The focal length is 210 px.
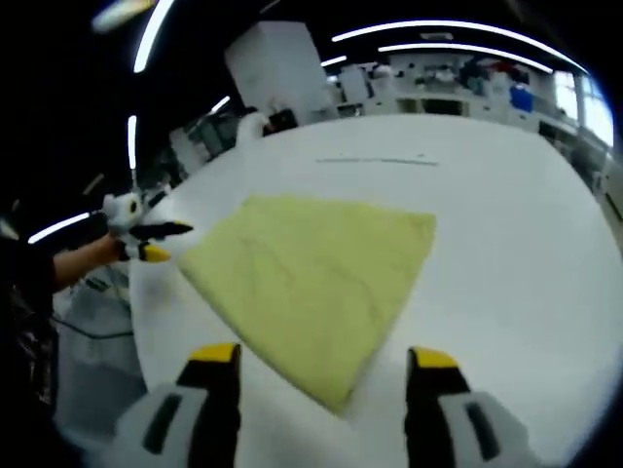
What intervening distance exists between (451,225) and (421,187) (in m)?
0.098

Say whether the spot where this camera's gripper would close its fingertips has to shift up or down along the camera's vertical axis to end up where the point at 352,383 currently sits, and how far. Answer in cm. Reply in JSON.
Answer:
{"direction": "down", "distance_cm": 3.8}

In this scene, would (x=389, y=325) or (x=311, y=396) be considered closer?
(x=311, y=396)

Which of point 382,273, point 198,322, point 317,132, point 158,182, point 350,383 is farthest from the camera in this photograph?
point 158,182

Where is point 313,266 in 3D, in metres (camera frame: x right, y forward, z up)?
(-0.006, 0.218, -0.014)

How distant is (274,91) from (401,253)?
3.037 metres

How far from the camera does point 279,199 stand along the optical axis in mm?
377

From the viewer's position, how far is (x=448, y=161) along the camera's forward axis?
313 mm

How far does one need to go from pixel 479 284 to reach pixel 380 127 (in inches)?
26.78

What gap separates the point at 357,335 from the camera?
0.151m

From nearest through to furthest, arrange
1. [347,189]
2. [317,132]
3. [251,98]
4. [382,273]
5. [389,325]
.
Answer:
[389,325] < [382,273] < [347,189] < [317,132] < [251,98]

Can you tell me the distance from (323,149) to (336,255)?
462 mm

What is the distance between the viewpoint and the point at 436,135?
436 millimetres

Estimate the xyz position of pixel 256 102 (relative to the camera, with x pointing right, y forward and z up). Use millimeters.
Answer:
(-949, 2344, 2248)

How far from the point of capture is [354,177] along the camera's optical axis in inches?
13.95

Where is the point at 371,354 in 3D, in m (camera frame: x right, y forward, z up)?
(0.038, 0.137, -0.076)

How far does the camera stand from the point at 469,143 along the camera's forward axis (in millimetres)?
356

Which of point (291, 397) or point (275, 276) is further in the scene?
point (275, 276)

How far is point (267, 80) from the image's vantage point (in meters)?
2.015

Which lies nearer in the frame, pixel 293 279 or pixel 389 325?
pixel 389 325

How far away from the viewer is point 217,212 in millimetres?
461

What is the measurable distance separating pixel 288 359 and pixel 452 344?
0.131m

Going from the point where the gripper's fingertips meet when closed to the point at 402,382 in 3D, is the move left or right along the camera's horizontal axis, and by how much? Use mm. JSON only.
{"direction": "right", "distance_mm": 46}

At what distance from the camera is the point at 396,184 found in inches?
11.74

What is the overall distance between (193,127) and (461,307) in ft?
20.927

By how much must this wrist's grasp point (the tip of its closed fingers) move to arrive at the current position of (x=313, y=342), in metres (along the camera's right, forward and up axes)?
(-0.016, 0.031, -0.019)

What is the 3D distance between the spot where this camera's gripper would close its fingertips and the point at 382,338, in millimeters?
41
